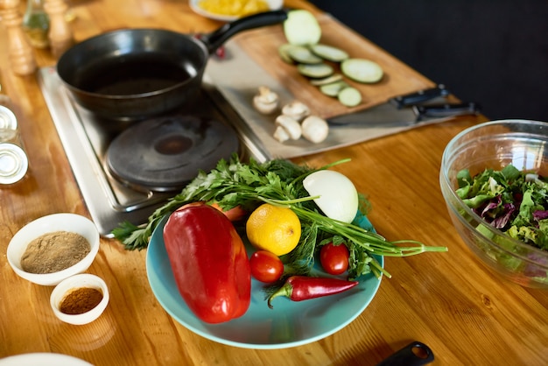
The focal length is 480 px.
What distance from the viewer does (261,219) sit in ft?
2.56

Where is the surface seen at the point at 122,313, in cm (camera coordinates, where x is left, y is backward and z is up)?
(24, -76, -21)

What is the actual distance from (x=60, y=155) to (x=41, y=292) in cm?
40

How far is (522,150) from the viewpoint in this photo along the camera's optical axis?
99 cm

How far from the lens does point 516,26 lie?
2.09 metres

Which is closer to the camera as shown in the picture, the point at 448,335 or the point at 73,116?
the point at 448,335

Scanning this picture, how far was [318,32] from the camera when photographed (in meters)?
1.52

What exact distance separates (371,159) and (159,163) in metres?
0.48

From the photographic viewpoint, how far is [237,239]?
0.74 meters

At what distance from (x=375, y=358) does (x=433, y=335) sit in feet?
0.34

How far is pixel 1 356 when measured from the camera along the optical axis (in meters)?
0.70

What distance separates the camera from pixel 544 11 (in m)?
1.99

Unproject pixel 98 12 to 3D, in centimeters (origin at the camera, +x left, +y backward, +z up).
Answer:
(63, -173, 61)

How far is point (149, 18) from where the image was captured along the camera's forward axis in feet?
5.62

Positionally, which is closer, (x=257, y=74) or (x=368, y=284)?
(x=368, y=284)

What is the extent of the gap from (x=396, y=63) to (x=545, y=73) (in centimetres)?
99

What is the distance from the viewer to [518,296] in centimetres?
81

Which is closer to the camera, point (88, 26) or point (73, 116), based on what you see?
point (73, 116)

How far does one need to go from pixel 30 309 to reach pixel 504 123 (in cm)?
93

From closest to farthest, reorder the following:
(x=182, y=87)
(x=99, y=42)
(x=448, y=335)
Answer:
(x=448, y=335) → (x=182, y=87) → (x=99, y=42)

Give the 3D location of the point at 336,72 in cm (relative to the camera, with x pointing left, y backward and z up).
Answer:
(-19, -143, 33)

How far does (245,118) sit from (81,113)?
1.36 ft

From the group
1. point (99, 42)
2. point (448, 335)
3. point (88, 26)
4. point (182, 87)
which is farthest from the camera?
point (88, 26)
